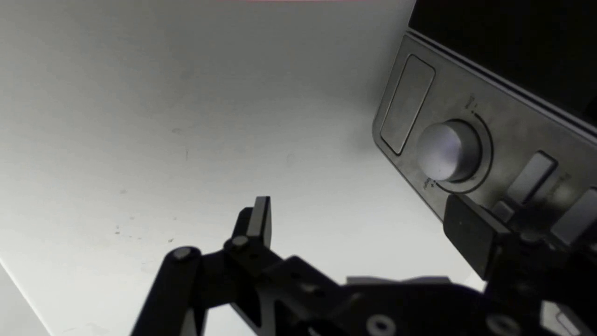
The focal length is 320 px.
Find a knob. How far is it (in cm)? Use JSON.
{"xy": [448, 152], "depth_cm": 15.7}
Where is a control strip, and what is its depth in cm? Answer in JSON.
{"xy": [517, 128], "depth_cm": 13.5}
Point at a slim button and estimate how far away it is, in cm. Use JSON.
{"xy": [531, 178], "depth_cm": 13.1}
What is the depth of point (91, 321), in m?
0.305
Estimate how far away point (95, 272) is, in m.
0.267
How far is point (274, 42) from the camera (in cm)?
19.1
